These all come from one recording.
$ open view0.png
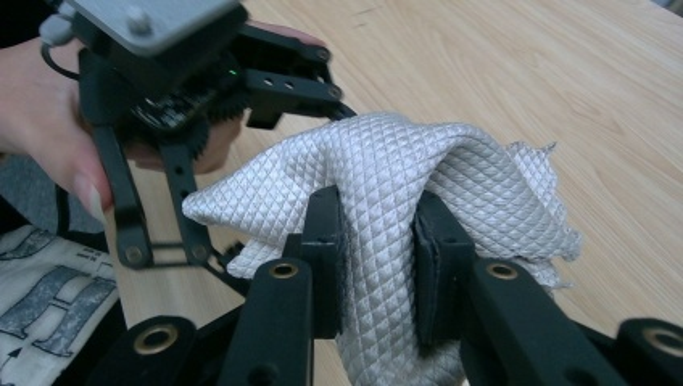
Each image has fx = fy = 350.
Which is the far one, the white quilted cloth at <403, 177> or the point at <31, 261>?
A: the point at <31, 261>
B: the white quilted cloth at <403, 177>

A

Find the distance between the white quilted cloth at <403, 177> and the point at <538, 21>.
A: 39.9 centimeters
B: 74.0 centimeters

A

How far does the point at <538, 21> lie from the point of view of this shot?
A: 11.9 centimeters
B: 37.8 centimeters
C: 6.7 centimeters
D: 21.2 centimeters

B

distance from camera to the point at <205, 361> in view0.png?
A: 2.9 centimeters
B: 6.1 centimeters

B

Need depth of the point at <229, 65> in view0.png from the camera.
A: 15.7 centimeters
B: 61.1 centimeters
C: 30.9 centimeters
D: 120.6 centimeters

A

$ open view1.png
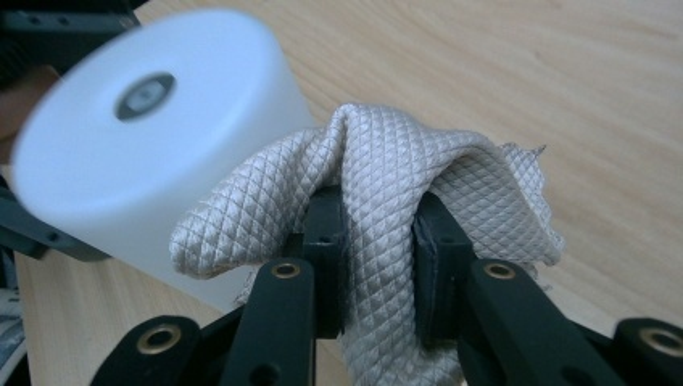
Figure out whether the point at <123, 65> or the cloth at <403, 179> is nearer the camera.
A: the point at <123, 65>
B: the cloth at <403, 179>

B

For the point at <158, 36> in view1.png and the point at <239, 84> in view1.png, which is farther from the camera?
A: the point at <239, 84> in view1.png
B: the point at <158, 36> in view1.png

B

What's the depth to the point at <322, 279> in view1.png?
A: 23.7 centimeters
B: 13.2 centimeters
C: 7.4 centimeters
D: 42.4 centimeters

C

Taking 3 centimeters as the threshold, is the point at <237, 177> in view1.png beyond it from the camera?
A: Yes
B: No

A

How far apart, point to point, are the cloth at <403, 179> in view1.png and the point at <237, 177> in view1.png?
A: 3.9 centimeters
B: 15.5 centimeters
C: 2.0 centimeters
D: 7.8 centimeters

A

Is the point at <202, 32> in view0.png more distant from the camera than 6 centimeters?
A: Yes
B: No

A

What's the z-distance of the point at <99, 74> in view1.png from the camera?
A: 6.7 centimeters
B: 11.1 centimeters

B

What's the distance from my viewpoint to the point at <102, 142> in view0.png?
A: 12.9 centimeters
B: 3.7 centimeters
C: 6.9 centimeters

A

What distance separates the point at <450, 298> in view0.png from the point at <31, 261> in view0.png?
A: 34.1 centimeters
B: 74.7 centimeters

A

